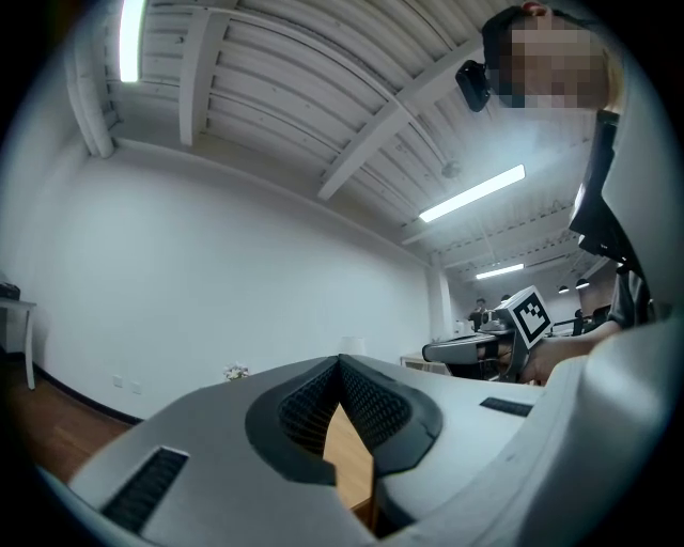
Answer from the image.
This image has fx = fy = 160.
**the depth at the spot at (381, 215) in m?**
Roughly 2.28 m

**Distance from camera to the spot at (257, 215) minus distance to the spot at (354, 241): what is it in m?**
Roughly -0.60 m

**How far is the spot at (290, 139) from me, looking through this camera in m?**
Roughly 1.27 m

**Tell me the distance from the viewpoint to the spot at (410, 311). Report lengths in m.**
Roughly 2.40 m

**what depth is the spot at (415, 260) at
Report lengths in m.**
Roughly 2.78 m

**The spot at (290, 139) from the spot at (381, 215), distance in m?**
Roughly 1.55 m

